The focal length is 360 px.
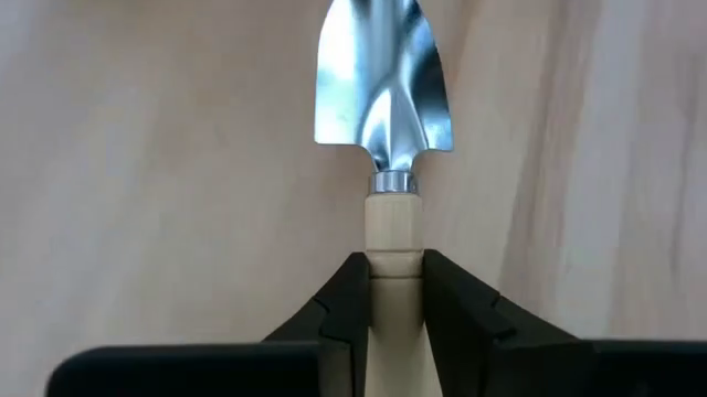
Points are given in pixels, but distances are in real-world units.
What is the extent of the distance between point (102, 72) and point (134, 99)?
0.066 ft

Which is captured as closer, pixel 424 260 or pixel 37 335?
pixel 424 260

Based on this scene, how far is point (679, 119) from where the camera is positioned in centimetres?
16.8

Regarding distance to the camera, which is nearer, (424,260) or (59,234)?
(424,260)

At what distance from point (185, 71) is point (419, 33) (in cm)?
10.7

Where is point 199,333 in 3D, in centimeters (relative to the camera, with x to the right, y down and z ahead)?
(-5.9, 4.9, 13.3)

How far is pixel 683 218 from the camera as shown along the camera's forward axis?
0.512ft

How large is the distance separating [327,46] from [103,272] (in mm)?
119

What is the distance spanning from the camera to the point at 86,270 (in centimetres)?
13.5

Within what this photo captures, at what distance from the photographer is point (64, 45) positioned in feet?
0.513

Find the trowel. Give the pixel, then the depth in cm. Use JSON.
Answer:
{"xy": [383, 84], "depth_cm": 10.6}

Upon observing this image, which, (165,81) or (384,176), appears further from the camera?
(165,81)

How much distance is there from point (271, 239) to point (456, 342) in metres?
0.091

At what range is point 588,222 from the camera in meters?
0.153

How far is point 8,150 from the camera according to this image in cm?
14.4

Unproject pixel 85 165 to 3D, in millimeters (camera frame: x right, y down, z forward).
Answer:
(-110, -15, 144)

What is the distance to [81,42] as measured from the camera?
0.157 m

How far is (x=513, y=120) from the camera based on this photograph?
16.2cm
